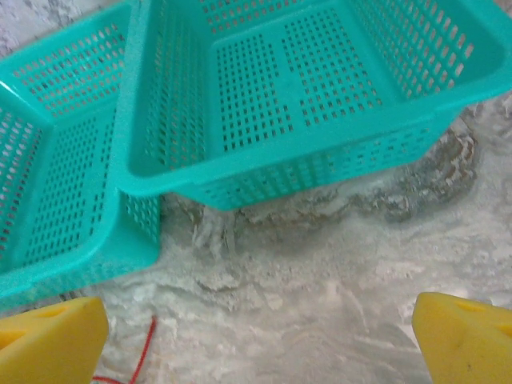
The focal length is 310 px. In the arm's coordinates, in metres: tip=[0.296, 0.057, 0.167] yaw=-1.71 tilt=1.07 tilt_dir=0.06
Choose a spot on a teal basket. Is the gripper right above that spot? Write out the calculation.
Teal basket: at (254, 100)
Going straight down, the gripper lands at: (335, 361)
Gap right in the picture ≈ -0.050 m
Gap up in the picture ≈ 0.269 m
Picture right, in the arm's axes = (cos(yaw), sin(yaw)) = (cos(-1.71), sin(-1.71)) = (-0.139, -0.990)
Picture up, in the arm's axes = (-sin(yaw), cos(yaw)) = (0.990, -0.139)
Move = gap right * picture right + gap up * picture up = -0.050 * (-0.139, -0.990) + 0.269 * (0.990, -0.139) = (0.273, 0.012) m
Target = tip + move = (0.296, 0.057) + (0.273, 0.012) = (0.569, 0.069) m
Distance to move = sqrt(0.273^2 + 0.012^2) = 0.273 m
Lined up (within 0.02 m)? 0.273 >= 0.02, so no
